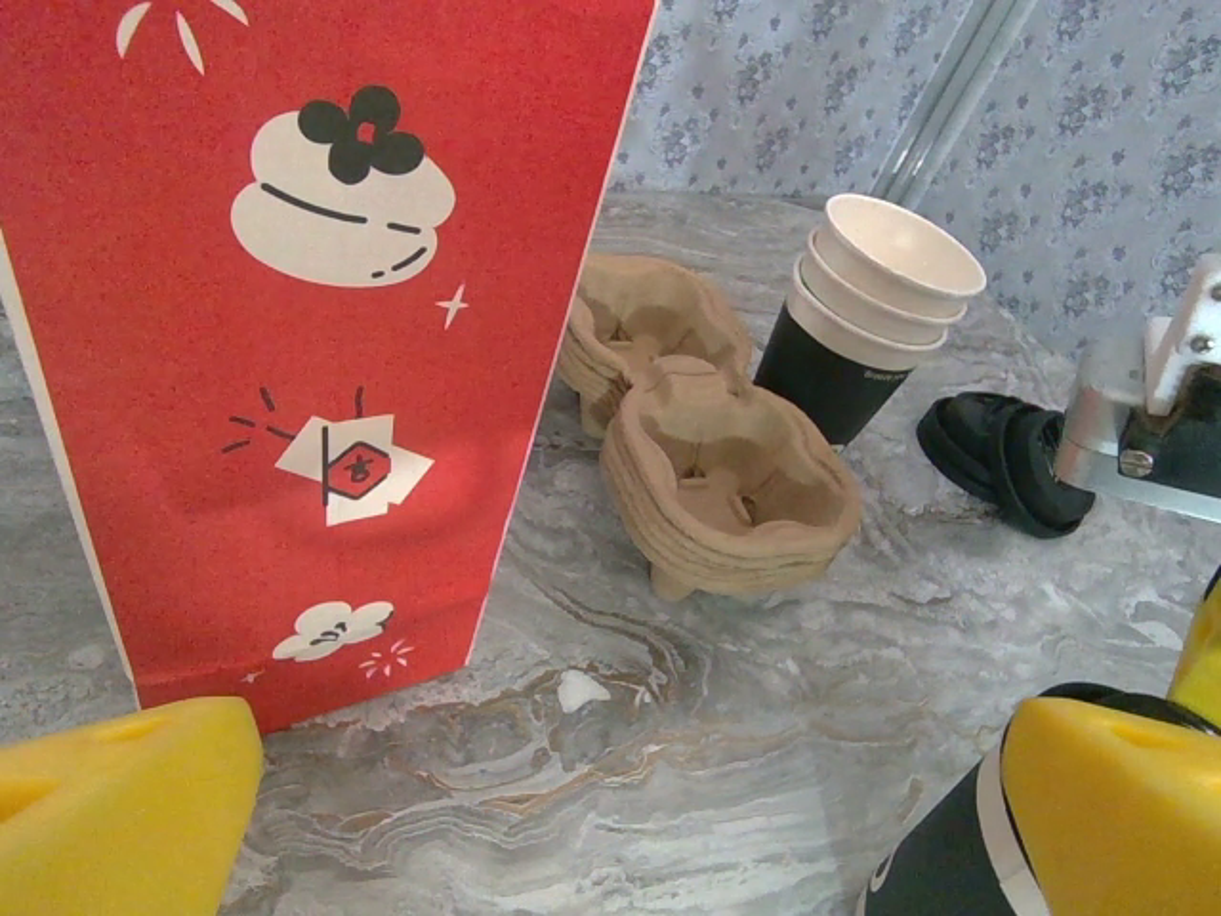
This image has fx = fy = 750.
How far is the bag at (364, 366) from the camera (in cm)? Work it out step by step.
Actual span ≈ 11.0 cm
Opposite edges: (25, 366), (552, 366)
Span in pixels = 552 - 25 = 527 px
Distance = focal length · actual span / span in pixels = 750 · 11.0 / 527 = 15.7 cm
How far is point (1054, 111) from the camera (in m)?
0.728
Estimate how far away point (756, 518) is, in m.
0.368
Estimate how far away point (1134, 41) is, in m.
0.663
